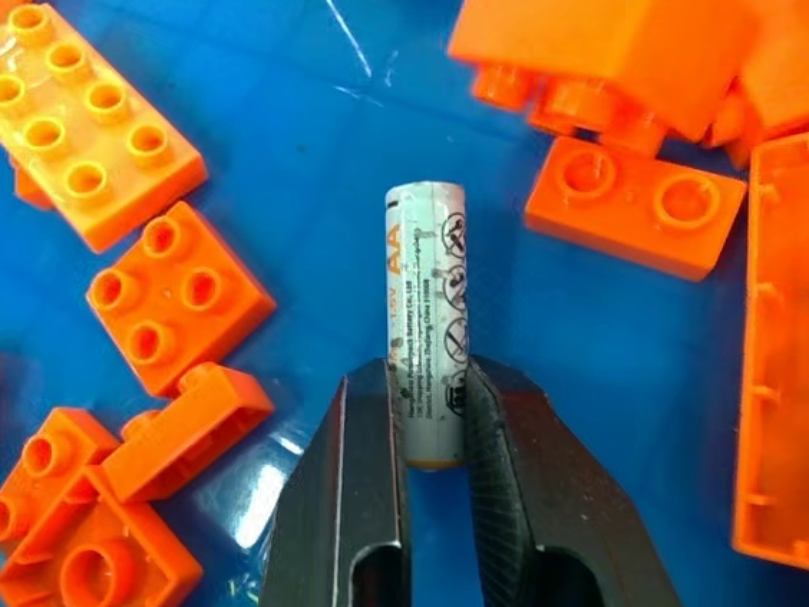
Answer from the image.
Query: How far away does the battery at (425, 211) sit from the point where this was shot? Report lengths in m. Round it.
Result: 0.10 m
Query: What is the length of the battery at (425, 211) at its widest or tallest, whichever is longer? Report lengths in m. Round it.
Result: 0.05 m
